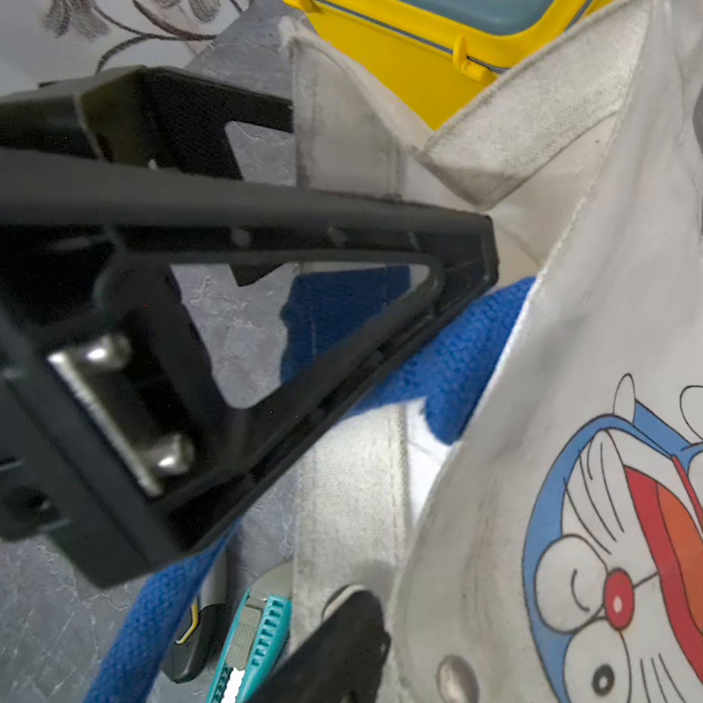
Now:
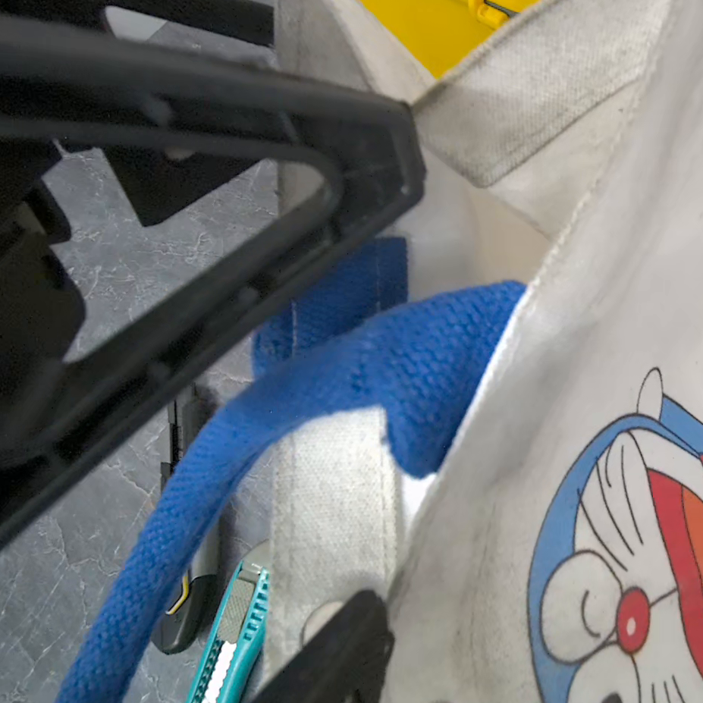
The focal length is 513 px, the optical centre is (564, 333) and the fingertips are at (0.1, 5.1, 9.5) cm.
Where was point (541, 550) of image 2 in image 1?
[533, 530]
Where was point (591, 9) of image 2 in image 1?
[574, 58]
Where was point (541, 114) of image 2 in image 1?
[534, 145]
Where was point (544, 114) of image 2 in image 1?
[536, 145]
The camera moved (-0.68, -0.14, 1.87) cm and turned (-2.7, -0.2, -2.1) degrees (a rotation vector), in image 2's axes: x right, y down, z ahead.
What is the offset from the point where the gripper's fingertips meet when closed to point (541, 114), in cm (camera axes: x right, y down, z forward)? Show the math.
In image 1: (534, 145)
Lens distortion: small
Corrected for the turn = (534, 145) rotated by (2.7, 0.2, 2.1) degrees = (543, 116)
Parallax in x = 543 - 541 = 2 px, too small to triangulate
Depth by eye ≈ 12.0 cm
Right of the camera ≈ -0.5 cm
Down from the camera ≈ -4.8 cm
Offset = (right, down, depth) - fingertips = (-0.5, -4.8, 12.0) - (0.1, 5.1, 9.5) = (-0.6, -9.9, 2.5) cm
If I closed now, would that point be between the fingertips? no
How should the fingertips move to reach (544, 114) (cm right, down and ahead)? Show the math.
In image 1: (536, 145)
Lens distortion: small
Corrected for the turn = (536, 145) rotated by (2.7, 0.2, 2.1) degrees = (545, 116)
Parallax in y = 116 - 114 = 2 px, too small to triangulate
Depth by eye ≈ 12.0 cm
Right of the camera ≈ -0.5 cm
Down from the camera ≈ -4.8 cm
Offset = (right, down, depth) - fingertips = (-0.5, -4.8, 12.0) - (0.1, 5.1, 9.5) = (-0.6, -9.9, 2.5) cm
If I closed now, would that point be between the fingertips? no
